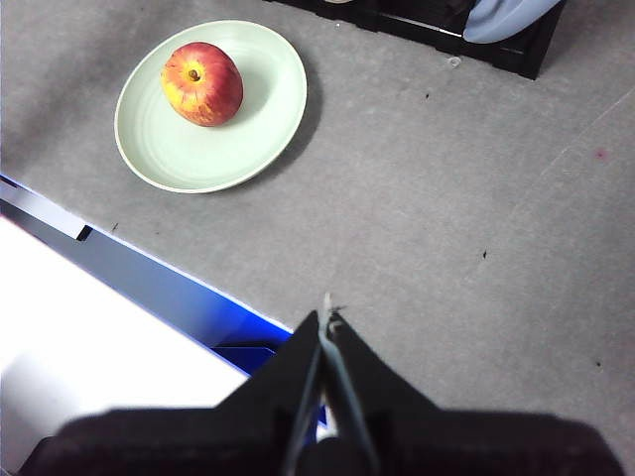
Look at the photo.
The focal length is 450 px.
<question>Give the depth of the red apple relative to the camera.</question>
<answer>Roughly 40.2 cm.</answer>
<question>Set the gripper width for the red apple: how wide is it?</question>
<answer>About 6.9 cm.</answer>
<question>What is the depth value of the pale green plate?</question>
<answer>45.5 cm or so.</answer>
